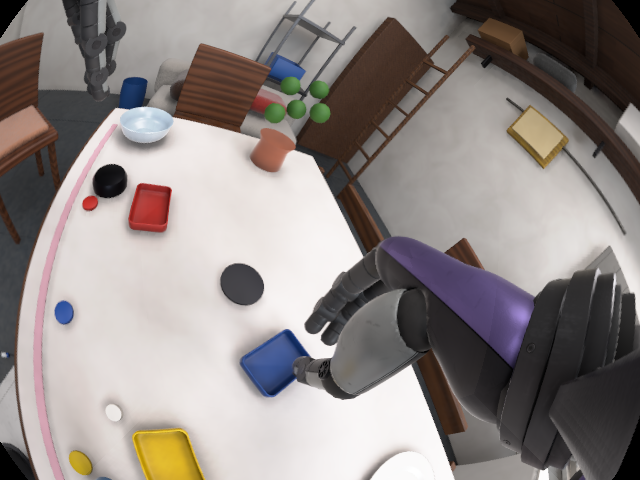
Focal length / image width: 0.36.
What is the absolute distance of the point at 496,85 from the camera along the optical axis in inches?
62.22

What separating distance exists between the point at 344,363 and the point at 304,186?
26.33 inches

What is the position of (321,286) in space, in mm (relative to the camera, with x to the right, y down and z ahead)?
(3, 107, 517)

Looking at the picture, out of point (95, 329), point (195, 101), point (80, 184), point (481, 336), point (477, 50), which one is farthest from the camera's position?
point (477, 50)

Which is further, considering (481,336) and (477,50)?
(477,50)

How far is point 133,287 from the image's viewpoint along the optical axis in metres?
0.273

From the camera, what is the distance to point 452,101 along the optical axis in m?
2.053

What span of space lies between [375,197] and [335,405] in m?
2.842

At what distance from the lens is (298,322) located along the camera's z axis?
423mm

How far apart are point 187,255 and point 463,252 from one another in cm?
118.3

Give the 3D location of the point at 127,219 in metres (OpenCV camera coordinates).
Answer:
(-0.365, -0.039, 0.323)

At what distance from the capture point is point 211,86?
1005mm

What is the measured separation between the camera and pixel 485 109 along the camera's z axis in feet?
5.715

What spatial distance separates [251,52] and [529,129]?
289.7 centimetres

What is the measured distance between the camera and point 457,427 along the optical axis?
0.510 meters

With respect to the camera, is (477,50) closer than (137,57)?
No

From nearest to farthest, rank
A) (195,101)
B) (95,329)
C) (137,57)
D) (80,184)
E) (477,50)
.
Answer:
(95,329) < (80,184) < (195,101) < (137,57) < (477,50)

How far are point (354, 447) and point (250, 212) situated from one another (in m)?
0.561

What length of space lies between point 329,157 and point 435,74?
197.5 centimetres

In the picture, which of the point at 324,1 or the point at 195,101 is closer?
the point at 195,101

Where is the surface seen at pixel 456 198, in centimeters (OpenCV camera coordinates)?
(143.8, -43.7, 207.8)

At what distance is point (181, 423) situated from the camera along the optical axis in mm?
198

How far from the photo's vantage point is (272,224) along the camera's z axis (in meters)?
0.550
